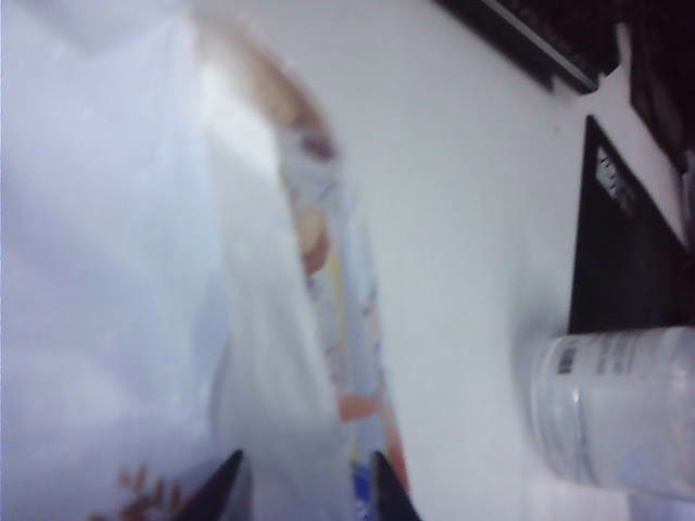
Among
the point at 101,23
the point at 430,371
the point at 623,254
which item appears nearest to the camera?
the point at 101,23

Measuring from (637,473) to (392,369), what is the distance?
137 millimetres

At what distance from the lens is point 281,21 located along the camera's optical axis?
20.0 cm

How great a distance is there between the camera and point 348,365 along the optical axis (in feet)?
0.62

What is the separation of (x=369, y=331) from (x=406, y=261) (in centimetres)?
4.2

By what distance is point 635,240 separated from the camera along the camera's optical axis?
42.6 cm

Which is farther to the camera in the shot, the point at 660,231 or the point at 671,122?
the point at 671,122

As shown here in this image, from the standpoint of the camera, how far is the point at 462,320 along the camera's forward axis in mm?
246

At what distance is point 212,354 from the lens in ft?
0.49

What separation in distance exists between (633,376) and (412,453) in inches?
4.74

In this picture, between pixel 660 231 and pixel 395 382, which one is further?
pixel 660 231

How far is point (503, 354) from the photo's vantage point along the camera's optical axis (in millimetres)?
264

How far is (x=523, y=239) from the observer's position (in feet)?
0.98

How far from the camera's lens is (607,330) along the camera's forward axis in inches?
14.01

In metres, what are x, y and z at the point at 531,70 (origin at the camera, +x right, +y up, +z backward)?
(0.123, 0.136, -0.350)

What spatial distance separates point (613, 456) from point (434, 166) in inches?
6.64

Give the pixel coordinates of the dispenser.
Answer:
[98,271]

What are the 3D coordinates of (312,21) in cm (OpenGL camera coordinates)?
(-1.9, 10.3, -21.2)
